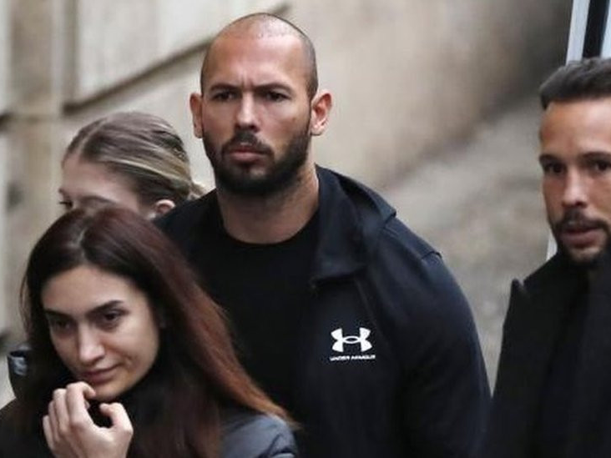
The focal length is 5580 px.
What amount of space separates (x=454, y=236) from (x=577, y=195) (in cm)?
1207

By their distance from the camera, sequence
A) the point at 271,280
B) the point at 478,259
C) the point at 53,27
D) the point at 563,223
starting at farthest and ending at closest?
1. the point at 478,259
2. the point at 53,27
3. the point at 271,280
4. the point at 563,223

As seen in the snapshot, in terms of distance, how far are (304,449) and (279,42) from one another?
0.92 meters

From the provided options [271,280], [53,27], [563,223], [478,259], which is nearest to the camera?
[563,223]

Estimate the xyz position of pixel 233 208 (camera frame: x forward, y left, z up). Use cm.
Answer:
(1159, 15, 4)

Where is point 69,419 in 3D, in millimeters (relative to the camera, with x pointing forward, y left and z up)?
(10070, 426, -344)

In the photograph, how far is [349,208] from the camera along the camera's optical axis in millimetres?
11727

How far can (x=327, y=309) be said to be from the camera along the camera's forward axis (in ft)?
37.6

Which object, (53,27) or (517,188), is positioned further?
(517,188)

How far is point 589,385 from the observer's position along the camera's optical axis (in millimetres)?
9477

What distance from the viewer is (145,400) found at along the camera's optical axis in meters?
10.3

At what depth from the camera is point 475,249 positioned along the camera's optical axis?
21.4 m

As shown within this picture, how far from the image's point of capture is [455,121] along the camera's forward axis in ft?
73.3

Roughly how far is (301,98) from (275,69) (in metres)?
0.08

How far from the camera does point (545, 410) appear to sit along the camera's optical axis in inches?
381

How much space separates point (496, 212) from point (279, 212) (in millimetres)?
10282

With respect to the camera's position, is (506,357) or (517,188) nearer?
(506,357)

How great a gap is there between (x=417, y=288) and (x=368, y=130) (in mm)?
9661

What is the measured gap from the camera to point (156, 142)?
42.2ft

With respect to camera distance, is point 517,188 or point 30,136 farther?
point 517,188

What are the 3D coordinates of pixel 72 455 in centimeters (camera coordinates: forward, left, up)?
(1012, 42, -41)

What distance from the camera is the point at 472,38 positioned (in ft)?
72.8

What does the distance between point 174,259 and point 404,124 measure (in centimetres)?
1118
